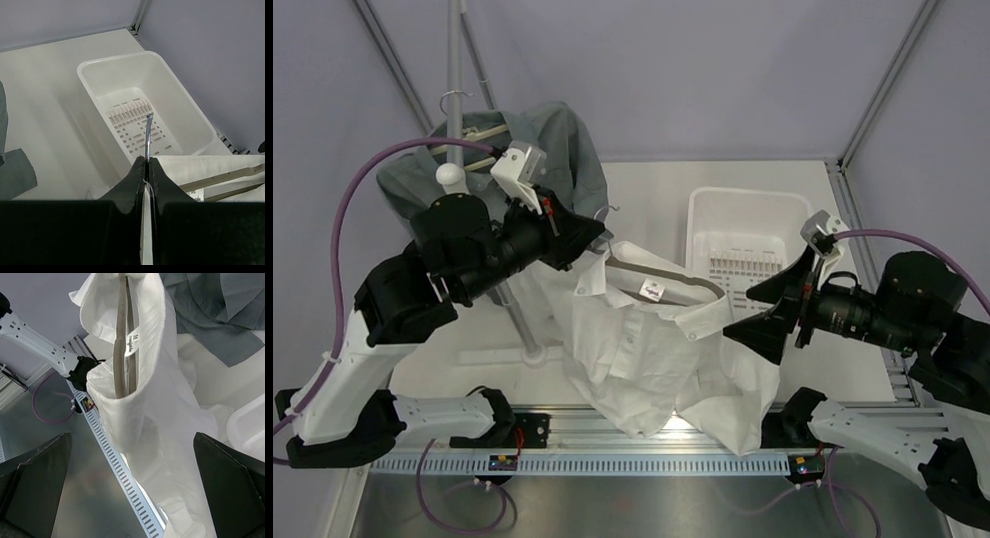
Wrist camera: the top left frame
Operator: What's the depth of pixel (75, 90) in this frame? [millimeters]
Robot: ~724 mm
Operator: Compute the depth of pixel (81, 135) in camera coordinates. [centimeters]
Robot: ~65.5 cm
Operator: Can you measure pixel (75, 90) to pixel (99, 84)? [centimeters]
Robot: ~10.5 cm
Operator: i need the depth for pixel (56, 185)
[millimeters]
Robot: ~569 mm
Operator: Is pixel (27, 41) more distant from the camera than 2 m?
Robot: no
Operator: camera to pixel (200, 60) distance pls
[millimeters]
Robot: ~836 mm
